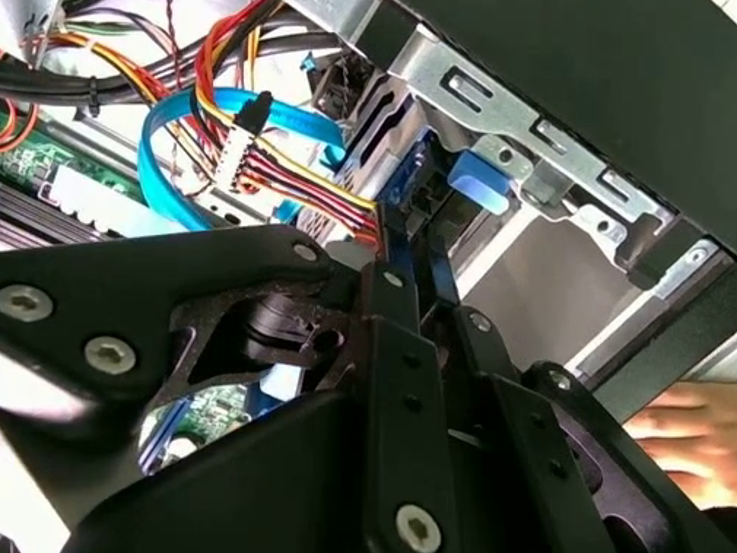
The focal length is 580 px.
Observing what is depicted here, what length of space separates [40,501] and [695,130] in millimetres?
142

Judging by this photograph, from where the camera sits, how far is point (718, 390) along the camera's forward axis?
0.394 metres

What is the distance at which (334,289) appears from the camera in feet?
0.381

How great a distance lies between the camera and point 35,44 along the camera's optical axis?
0.220 meters

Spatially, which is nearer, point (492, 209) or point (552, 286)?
point (492, 209)

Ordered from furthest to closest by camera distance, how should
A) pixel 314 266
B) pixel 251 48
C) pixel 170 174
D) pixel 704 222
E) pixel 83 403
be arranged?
pixel 170 174 → pixel 251 48 → pixel 704 222 → pixel 314 266 → pixel 83 403

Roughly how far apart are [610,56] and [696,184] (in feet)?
0.131

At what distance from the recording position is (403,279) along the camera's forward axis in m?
0.120

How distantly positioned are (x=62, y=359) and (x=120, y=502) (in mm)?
18

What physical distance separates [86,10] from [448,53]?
0.209 m

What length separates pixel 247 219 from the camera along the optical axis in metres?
0.317

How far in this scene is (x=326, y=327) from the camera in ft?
0.368

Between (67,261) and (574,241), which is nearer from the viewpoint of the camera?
(67,261)

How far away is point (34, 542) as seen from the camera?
2.66 inches

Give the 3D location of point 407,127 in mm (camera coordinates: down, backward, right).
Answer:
(-43, -168, 11)

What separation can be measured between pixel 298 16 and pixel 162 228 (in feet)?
0.469

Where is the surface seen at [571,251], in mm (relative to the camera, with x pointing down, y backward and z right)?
(-10, -229, 80)

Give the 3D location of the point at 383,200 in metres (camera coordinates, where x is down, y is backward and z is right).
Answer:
(-0.021, -0.161, 0.004)

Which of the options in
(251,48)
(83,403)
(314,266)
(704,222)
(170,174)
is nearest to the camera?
(83,403)

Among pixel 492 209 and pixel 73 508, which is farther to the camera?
pixel 492 209

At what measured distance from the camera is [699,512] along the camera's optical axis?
0.096 meters

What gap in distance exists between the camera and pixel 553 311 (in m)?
0.217

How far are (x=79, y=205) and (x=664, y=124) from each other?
26.9cm
